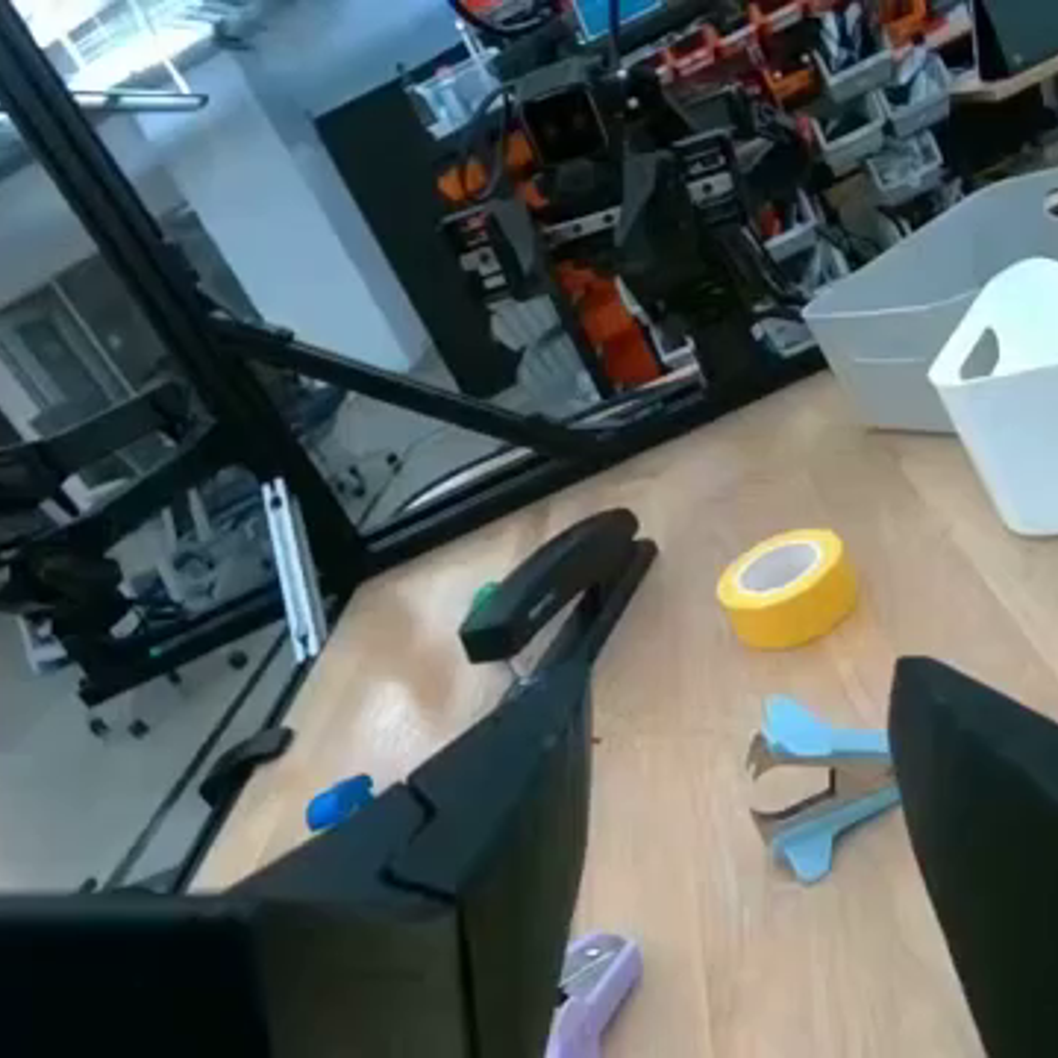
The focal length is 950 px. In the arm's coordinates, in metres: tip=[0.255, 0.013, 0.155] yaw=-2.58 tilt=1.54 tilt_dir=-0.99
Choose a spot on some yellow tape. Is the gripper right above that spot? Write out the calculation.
Yellow tape: at (783, 589)
Where the gripper would land: below the picture
Gap right in the picture ≈ -0.012 m
Gap up in the picture ≈ 0.285 m
Picture right, in the arm's axes = (cos(yaw), sin(yaw)) = (cos(-2.58), sin(-2.58)) = (-0.846, -0.533)
Picture up, in the arm's axes = (-sin(yaw), cos(yaw)) = (0.533, -0.846)
Move = gap right × picture right + gap up × picture up = -0.012 × (-0.846, -0.533) + 0.285 × (0.533, -0.846) = (0.162, -0.235) m
Goal = tip + move = (0.255, 0.013) + (0.162, -0.235) = (0.417, -0.222) m
Distance to move = √(0.162² + (-0.235)²) = 0.285 m
Lined up (within 0.02 m)? 0.285 ≥ 0.02, so no
